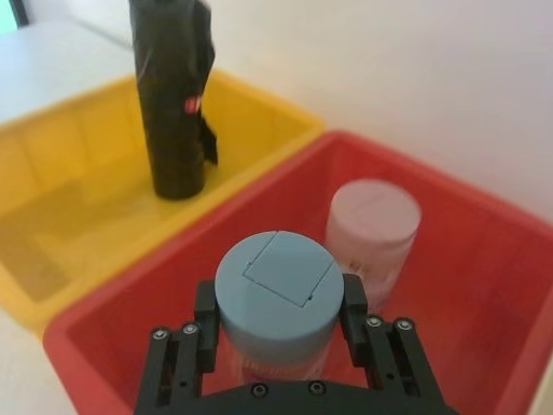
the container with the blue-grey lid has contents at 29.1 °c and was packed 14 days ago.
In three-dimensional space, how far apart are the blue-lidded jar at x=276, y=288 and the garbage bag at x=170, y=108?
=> They're about 181mm apart.
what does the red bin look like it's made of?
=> it looks like it's made of plastic.
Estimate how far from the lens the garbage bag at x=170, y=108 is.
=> I'd estimate 292mm.
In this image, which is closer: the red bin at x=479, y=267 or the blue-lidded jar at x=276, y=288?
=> the blue-lidded jar
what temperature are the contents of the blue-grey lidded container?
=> 29.1 °c
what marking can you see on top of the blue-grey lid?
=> there's a rectangular outline made of thin lines on it.
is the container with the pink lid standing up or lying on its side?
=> it's standing upright.
